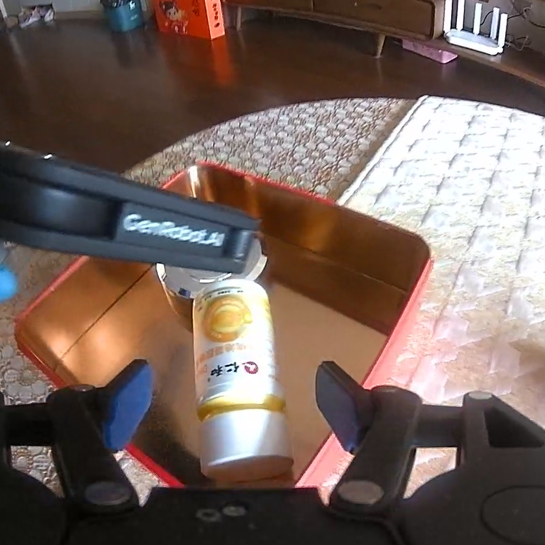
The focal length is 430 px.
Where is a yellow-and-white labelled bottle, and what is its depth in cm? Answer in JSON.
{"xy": [240, 384], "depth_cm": 19.7}
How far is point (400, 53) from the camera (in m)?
1.674
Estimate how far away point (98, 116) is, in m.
1.639
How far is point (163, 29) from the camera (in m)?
2.225
